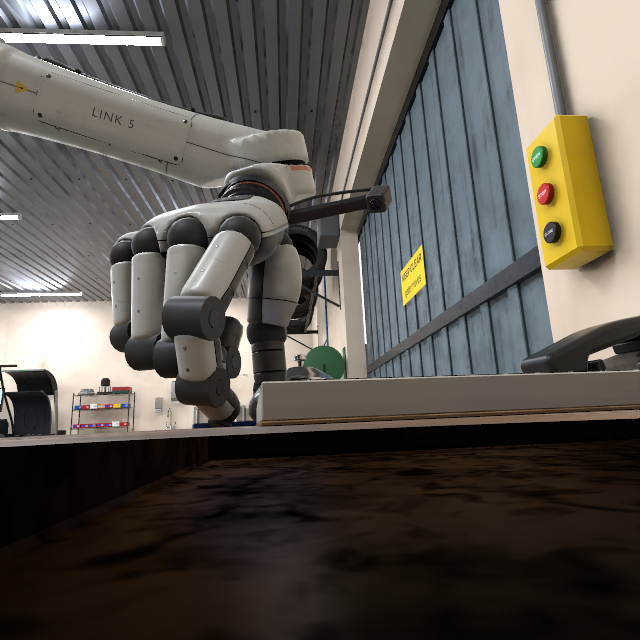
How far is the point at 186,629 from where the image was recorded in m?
0.081

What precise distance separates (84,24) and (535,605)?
3.264 metres

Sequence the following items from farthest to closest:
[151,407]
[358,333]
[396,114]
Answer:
1. [151,407]
2. [358,333]
3. [396,114]

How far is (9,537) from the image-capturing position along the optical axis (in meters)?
0.138

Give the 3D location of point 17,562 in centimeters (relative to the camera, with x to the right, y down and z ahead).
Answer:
(-8.7, 7.0, 12.9)

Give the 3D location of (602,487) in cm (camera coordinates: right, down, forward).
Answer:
(13.2, 7.8, 21.0)

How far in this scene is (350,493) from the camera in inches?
8.88

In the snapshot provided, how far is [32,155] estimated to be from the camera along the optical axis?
3677 mm

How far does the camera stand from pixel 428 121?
2085mm

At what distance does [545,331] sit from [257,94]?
2.674 m

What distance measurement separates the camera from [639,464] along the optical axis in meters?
0.290

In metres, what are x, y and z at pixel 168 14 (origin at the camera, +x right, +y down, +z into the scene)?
(-0.829, -1.673, 2.466)

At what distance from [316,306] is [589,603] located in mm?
6826

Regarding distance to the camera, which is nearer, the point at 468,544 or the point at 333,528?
the point at 468,544

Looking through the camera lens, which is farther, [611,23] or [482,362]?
[482,362]

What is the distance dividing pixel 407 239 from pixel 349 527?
7.832ft

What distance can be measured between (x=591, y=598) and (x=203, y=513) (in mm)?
148

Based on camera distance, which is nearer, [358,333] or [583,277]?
[583,277]

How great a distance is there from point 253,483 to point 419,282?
2050mm

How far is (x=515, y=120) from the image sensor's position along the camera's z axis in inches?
52.02

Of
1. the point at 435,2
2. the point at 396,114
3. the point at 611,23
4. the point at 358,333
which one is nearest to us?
the point at 611,23

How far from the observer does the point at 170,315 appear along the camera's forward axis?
0.709 ft

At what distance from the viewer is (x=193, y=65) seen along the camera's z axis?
2.838 m
